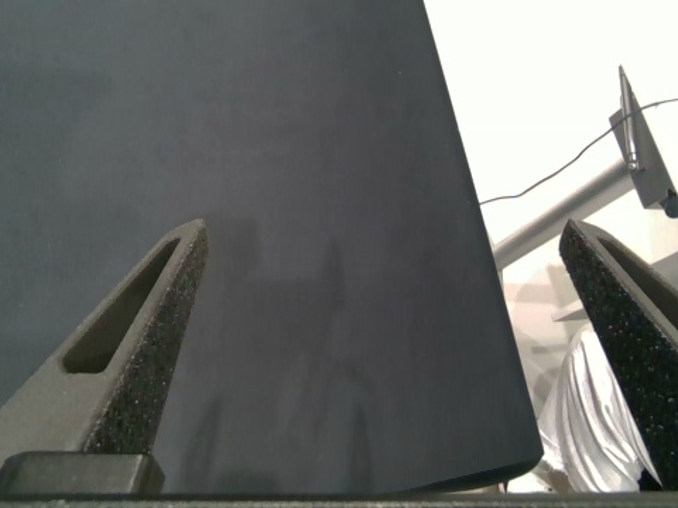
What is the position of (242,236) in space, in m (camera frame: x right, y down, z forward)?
(-0.080, -0.015, 0.379)

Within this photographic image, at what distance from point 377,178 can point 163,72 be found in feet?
0.717

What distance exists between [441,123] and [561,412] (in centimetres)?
60.8

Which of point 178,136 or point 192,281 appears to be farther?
point 178,136

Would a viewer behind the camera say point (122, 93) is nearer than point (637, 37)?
Yes

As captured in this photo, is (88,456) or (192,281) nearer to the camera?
(88,456)

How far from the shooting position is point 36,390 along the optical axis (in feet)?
0.241

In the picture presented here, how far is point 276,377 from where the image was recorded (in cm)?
34.5

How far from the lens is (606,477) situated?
727 millimetres

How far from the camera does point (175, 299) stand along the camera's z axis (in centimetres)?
10.1

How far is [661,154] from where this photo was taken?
63.3 cm

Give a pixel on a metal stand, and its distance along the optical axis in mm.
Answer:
(640, 141), 674 mm

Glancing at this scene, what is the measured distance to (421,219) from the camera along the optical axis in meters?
0.437

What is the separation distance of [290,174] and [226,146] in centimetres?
6.1

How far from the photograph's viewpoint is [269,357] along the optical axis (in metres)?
0.349

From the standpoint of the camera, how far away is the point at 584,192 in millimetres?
859

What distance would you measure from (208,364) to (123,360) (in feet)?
0.883

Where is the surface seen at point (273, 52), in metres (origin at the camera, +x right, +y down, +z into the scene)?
(-0.066, -0.203, 0.461)
